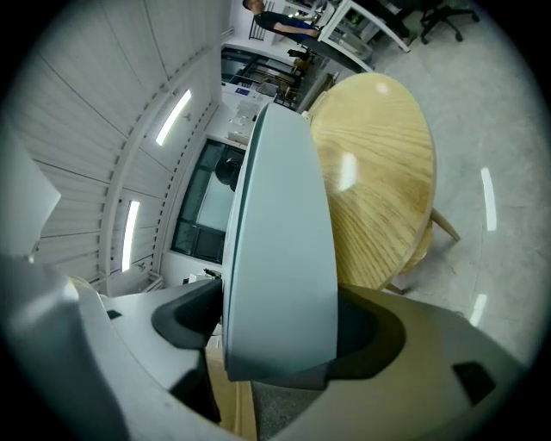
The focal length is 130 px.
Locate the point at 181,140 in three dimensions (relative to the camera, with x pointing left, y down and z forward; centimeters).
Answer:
(254.1, -218.0, 286.2)

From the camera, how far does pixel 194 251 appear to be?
12.533ft

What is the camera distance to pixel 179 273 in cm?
342.6

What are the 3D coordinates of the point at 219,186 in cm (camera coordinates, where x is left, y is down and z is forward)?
(171.8, -106.3, 403.4)

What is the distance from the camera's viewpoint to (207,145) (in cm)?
385.1

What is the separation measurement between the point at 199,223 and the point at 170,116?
3.074 metres

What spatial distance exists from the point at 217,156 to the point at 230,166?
3.725 metres

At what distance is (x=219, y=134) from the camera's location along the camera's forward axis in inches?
144.89

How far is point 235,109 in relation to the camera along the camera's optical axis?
3.759 meters

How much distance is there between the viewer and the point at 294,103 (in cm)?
405.6

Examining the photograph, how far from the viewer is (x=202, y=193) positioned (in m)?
3.894

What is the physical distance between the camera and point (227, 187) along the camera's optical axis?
409.7 cm

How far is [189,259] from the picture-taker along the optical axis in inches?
140.20

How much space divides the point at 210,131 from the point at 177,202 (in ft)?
8.416

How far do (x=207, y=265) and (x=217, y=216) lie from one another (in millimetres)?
1604

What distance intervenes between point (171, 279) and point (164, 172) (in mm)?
3238

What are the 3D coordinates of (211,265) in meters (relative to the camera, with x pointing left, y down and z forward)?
(1.927, 1.486, 3.763)
